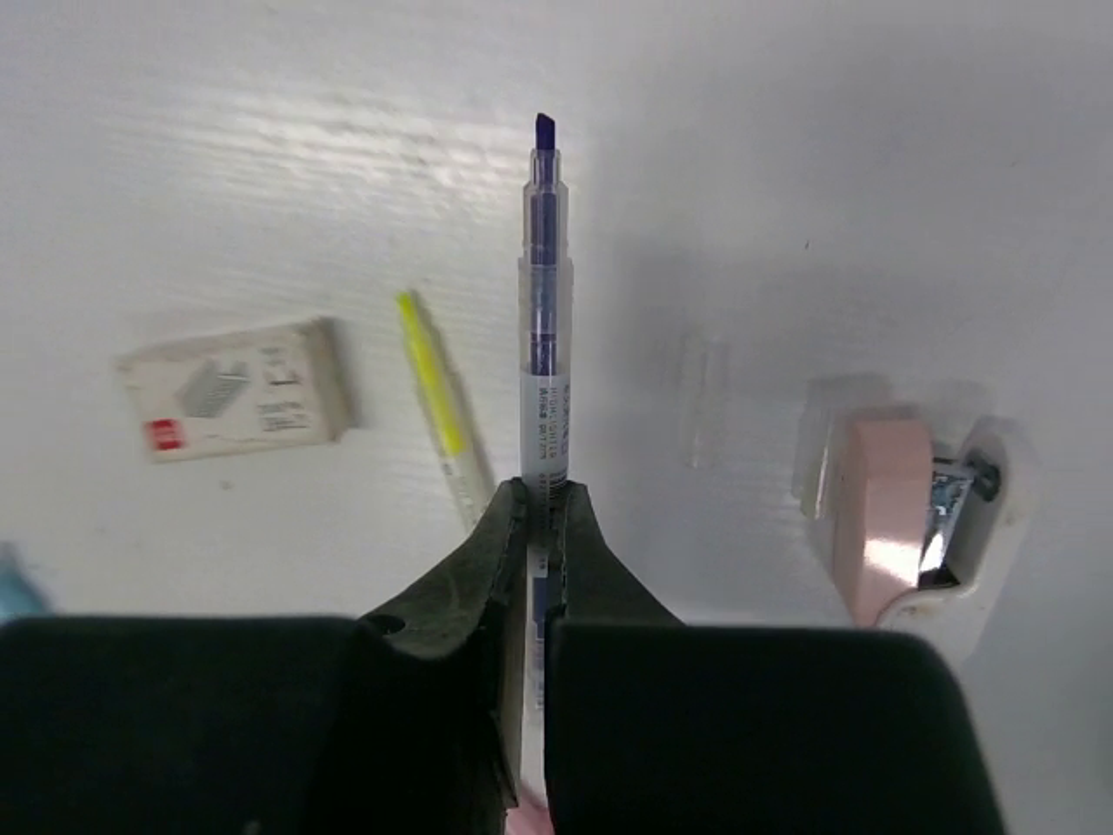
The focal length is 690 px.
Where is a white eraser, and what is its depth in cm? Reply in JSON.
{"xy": [249, 390], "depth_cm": 17.7}
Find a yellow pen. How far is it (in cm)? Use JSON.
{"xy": [470, 482], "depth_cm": 19.7}
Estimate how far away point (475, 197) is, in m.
0.171
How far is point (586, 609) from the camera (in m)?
0.080
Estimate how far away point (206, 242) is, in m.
0.180
